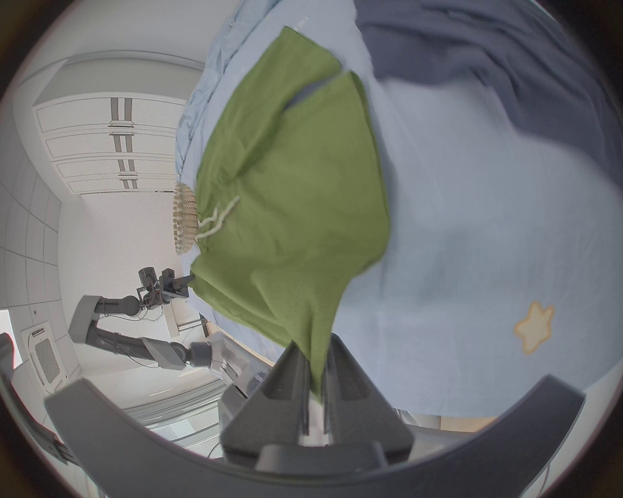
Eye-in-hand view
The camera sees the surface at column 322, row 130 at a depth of 13.6cm.
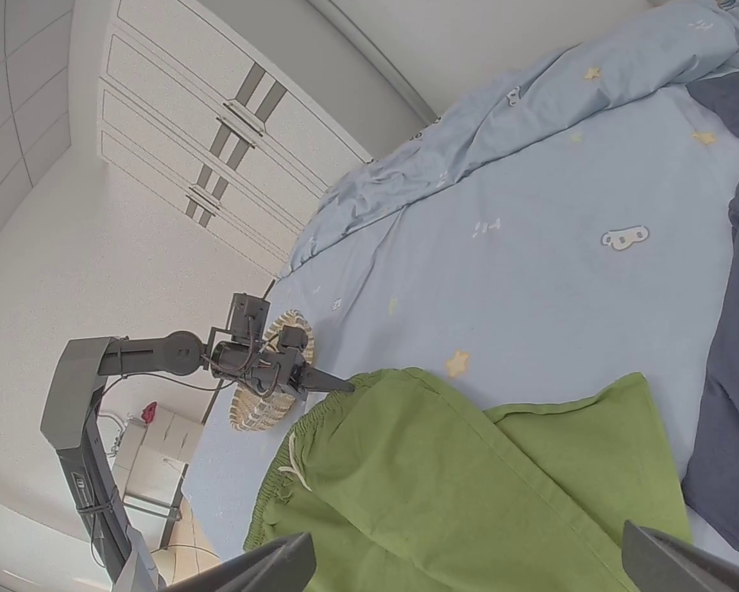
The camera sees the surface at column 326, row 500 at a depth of 34.6cm.
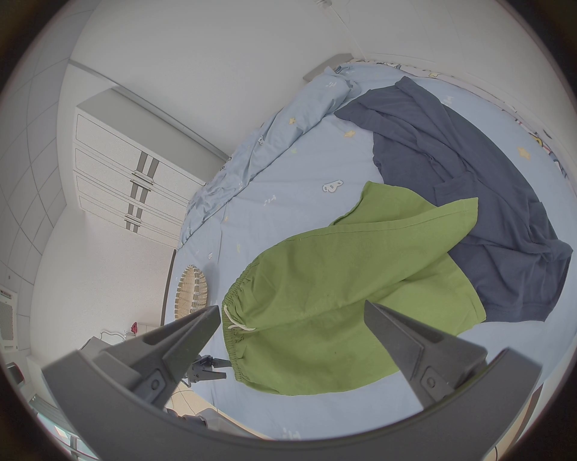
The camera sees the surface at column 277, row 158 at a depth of 61.4cm.
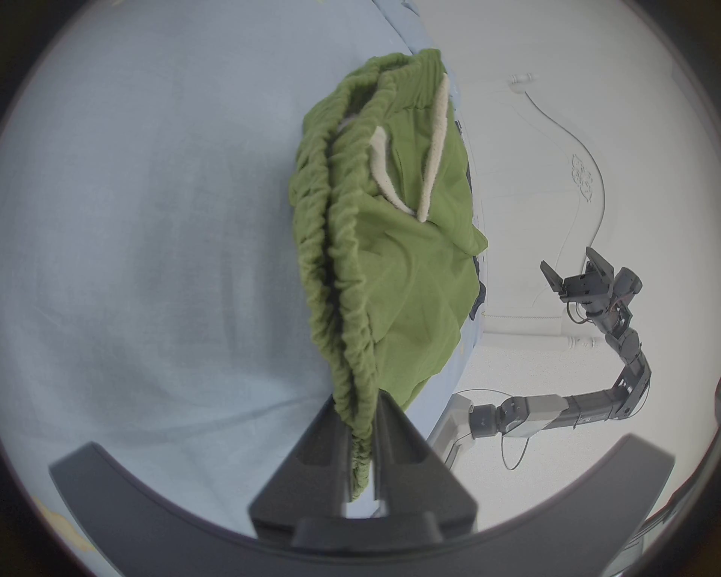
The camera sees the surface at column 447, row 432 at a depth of 34.8cm.
